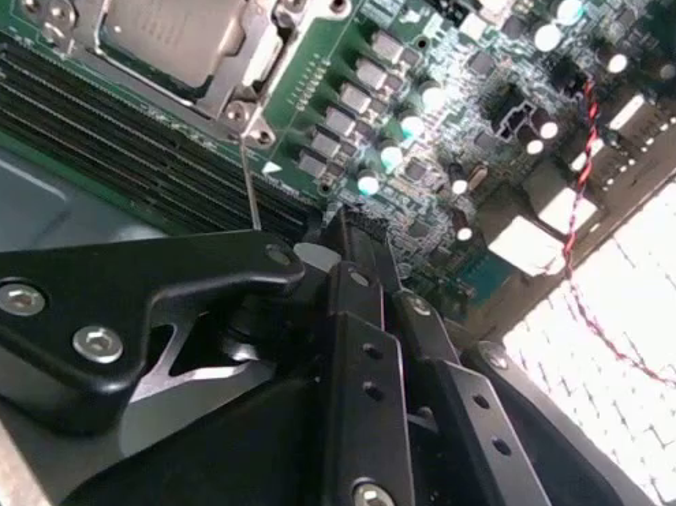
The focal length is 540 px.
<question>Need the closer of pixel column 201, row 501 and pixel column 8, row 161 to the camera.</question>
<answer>pixel column 201, row 501</answer>
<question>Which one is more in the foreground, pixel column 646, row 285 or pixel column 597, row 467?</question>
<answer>pixel column 597, row 467</answer>
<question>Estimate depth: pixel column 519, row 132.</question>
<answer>199 millimeters</answer>
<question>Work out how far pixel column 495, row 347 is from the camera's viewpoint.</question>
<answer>126 millimeters</answer>
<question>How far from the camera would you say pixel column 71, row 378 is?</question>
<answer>64 millimeters</answer>
